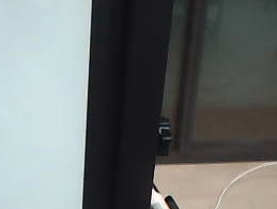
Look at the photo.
1. In terms of distance from the camera, does the surface at x=216, y=167 exceed the surface at x=53, y=45? Answer in JSON.
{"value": true}
2. In terms of distance from the camera, does the surface at x=184, y=30 exceed the surface at x=82, y=28? Answer in JSON.
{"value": true}
3. In terms of distance from the camera, does the surface at x=184, y=202 exceed the surface at x=33, y=118? Answer in JSON.
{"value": true}
4. Give the depth of the surface at x=197, y=198 relative to the camera. Use meters. Answer in JSON.
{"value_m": 1.93}
5. The surface at x=184, y=202 and the surface at x=216, y=167: distance (meters)? Answer in JSON.
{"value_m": 0.36}
